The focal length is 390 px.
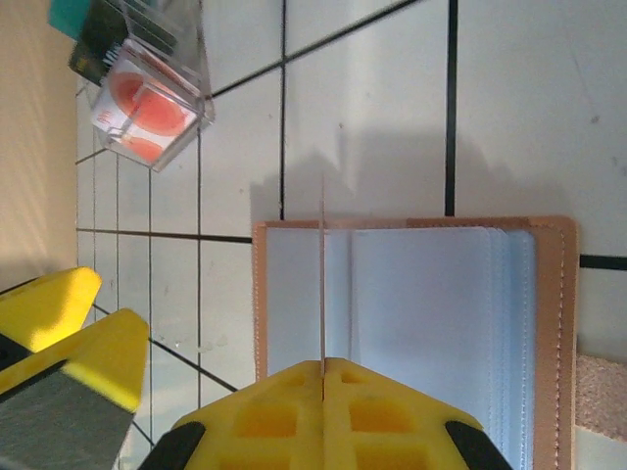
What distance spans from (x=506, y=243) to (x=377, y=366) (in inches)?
2.80

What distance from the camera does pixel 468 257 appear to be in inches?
5.12

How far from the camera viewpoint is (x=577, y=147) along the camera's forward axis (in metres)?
0.113

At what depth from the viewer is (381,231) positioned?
6.09 inches

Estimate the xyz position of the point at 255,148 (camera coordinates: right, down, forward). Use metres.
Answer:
(-0.035, -0.055, 0.234)

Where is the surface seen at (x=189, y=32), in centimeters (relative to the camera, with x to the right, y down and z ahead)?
(-9.0, -15.0, 27.8)

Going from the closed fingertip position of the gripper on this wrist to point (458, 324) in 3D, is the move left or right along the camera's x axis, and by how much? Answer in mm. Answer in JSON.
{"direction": "right", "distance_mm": 48}

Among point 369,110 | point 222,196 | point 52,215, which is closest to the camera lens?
point 369,110

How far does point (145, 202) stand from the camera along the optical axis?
1.211 ft

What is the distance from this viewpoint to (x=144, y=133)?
29.7cm

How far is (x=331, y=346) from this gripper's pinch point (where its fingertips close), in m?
0.085

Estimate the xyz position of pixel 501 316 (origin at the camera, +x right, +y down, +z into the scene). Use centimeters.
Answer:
(6.0, 2.5, 12.3)

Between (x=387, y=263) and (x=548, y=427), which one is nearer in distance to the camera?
(x=548, y=427)

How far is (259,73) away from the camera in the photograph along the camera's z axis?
0.758 ft

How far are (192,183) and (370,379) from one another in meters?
0.251

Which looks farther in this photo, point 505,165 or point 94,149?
point 94,149

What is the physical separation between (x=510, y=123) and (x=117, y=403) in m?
0.172

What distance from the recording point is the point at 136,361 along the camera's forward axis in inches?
6.17

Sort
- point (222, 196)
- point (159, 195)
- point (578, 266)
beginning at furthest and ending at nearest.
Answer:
point (159, 195), point (222, 196), point (578, 266)

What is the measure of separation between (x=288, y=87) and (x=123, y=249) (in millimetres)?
301

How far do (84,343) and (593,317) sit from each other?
0.173m

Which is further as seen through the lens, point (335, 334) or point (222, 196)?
point (222, 196)

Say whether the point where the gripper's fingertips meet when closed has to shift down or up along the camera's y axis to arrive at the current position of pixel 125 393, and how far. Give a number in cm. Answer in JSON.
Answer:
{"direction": "down", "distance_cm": 2.4}

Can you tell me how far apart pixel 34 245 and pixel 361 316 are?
2.163 feet

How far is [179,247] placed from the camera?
315 mm

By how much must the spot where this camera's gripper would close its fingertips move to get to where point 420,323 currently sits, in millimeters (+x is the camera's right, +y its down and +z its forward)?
(38, -3, 51)

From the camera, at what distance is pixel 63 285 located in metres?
0.235
